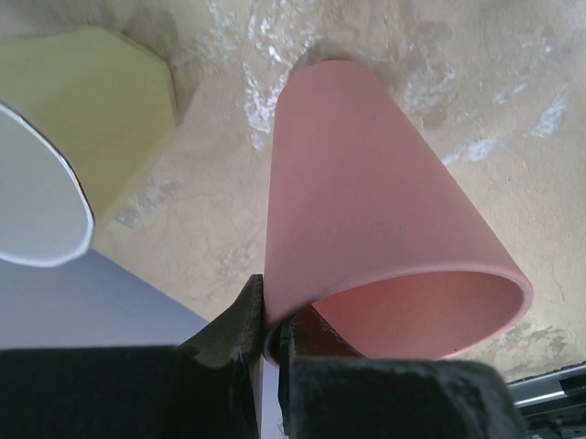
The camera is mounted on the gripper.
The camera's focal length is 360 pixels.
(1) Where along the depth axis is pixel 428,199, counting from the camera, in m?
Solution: 0.103 meters
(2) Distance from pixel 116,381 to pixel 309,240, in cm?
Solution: 7.5 centimeters
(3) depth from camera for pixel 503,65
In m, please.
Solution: 0.183 meters
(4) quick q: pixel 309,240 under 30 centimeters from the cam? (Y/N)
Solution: Y
